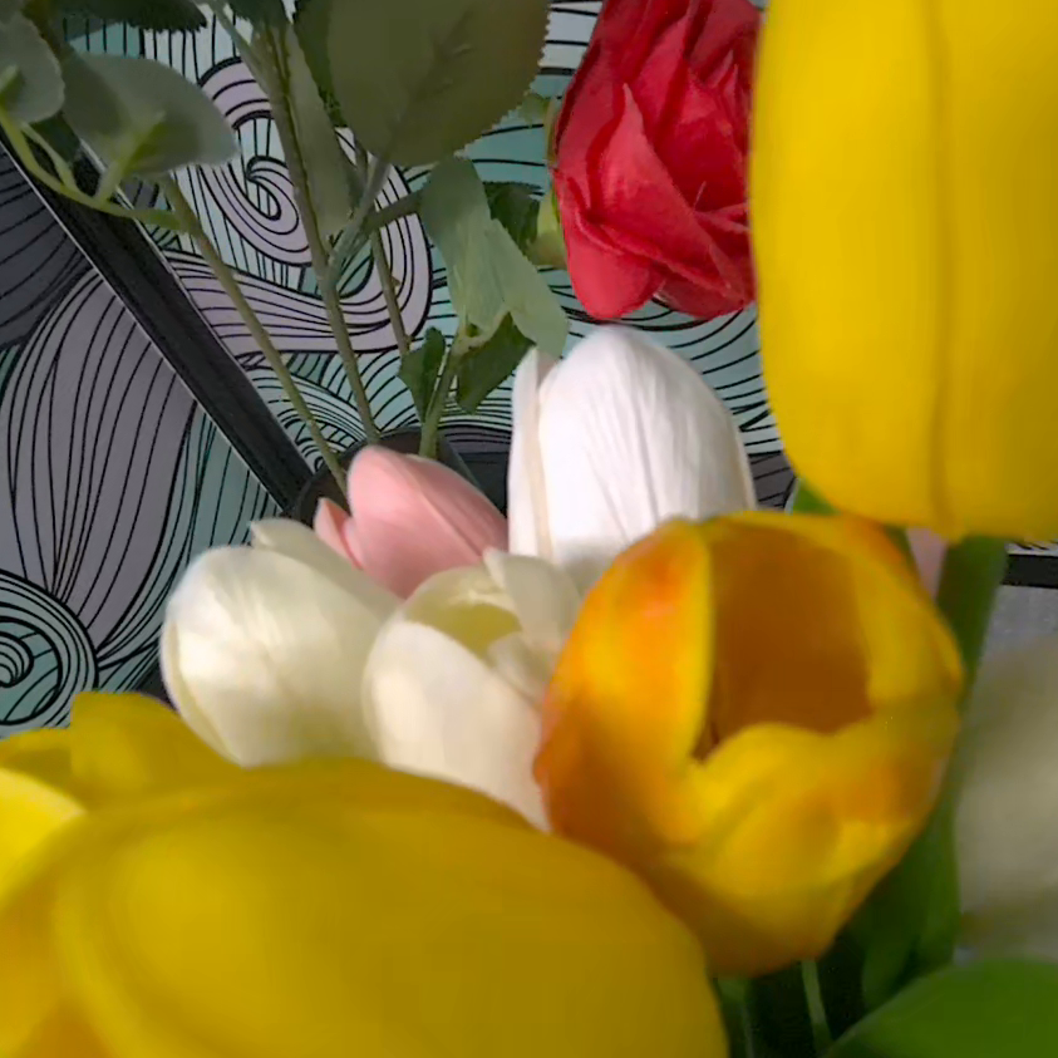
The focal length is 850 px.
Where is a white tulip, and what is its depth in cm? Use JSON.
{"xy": [626, 439], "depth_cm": 10.5}
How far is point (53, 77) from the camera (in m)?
0.14
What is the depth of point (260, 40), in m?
0.19
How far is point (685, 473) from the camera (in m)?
0.10
